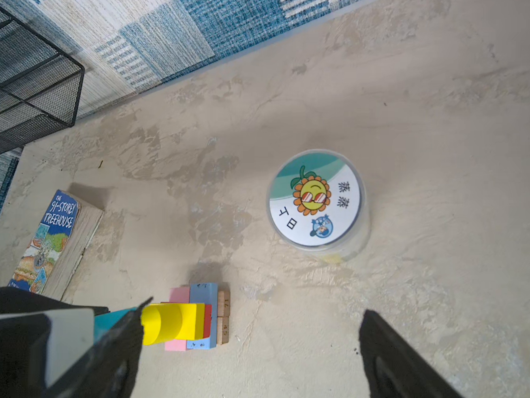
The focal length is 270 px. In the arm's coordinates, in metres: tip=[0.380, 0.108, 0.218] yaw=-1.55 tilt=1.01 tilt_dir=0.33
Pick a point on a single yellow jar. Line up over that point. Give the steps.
Single yellow jar: at (317, 202)
Going straight down, the gripper lands at: (340, 324)
Error right in the image: about 0.009 m (measured in the arm's xy plane; from this camera angle, the point appears left of the landing spot)
Error up in the image: about 0.083 m
Image right, in the arm's axes = (cos(yaw), sin(yaw)) = (cos(-1.55), sin(-1.55)) = (0.021, -1.000)
Image up, in the arm's axes = (-sin(yaw), cos(yaw)) = (1.000, 0.021)
Move = error right * image right + error up * image up = 0.009 * (0.021, -1.000) + 0.083 * (1.000, 0.021) = (0.083, -0.007) m
New position = tip + move = (0.380, 0.108) + (0.083, -0.007) = (0.463, 0.101) m
Length of the move = sqrt(0.083^2 + (-0.007)^2) = 0.083 m
Lined up before moving (within 0.02 m)? 0.083 >= 0.02, so no
